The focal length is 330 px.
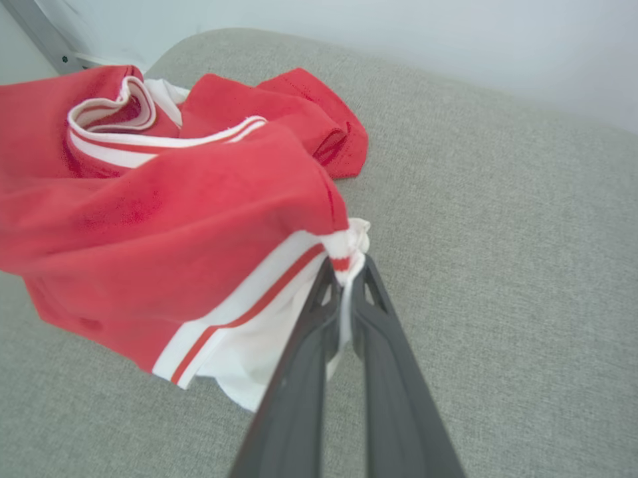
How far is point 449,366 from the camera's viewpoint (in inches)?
6.95

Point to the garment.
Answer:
(151,218)

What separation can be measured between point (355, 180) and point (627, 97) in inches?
15.98

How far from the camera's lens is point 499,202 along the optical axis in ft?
0.714

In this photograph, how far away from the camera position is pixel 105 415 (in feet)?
0.589

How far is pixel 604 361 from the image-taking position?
0.173 m

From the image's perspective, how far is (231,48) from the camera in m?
0.316

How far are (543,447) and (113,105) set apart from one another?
315 millimetres

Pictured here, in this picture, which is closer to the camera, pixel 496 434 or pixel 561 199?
pixel 496 434

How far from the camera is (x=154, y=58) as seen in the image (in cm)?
62.9

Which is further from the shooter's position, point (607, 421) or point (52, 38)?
point (52, 38)

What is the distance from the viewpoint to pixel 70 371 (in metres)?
0.189

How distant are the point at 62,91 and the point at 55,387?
0.569 feet

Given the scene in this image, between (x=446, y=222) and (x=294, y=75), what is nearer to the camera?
(x=446, y=222)

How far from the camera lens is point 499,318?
185 mm

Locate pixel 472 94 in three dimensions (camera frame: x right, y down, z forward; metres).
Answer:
(0.135, -0.127, 0.271)

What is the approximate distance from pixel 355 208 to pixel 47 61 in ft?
2.568

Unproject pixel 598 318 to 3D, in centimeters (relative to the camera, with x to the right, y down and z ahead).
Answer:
(17.0, 4.9, 18.3)
